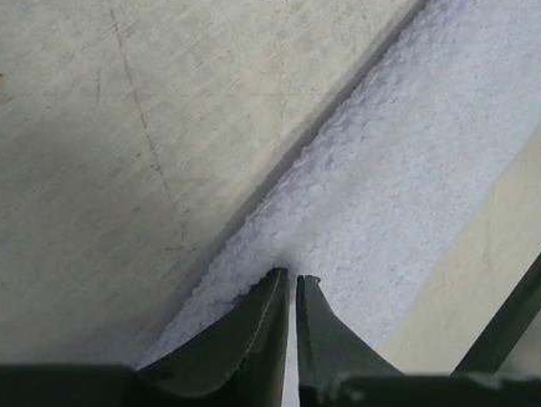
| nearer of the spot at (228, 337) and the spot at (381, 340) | The spot at (228, 337) |
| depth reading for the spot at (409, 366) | 0.279 metres |
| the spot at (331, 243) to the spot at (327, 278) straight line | 0.014 metres |
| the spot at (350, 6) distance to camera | 0.125 metres |
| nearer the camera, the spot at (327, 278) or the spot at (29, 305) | The spot at (29, 305) |
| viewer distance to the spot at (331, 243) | 0.160 metres |
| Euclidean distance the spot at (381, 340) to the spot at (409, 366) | 0.079 metres |
